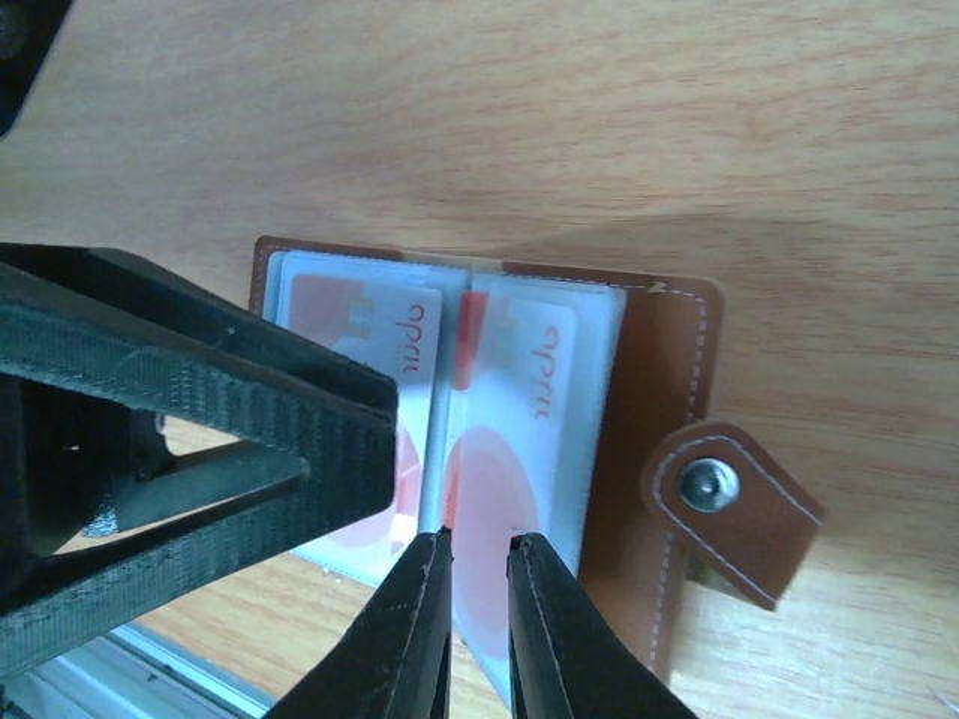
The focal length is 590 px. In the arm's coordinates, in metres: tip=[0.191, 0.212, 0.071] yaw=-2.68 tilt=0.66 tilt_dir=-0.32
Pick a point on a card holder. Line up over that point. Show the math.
Card holder: pixel (675, 340)
Where the gripper would land: (545, 520)
Error right in the image ≈ 0.019 m
Error up in the image ≈ 0.036 m
Image right, in the arm's axes = (cos(yaw), sin(yaw)) = (cos(-2.68), sin(-2.68)) = (-0.895, -0.445)
Image up, in the arm's axes = (-sin(yaw), cos(yaw)) = (0.445, -0.895)
Move = error right × image right + error up × image up = 0.019 × (-0.895, -0.445) + 0.036 × (0.445, -0.895) = (-0.001, -0.041) m
Goal = tip + move = (0.191, 0.212) + (-0.001, -0.041) = (0.190, 0.171) m
Distance to move = √((-0.001)² + (-0.041)²) = 0.041 m
Lined up already (within 0.02 m)? 0.041 ≥ 0.02, so no
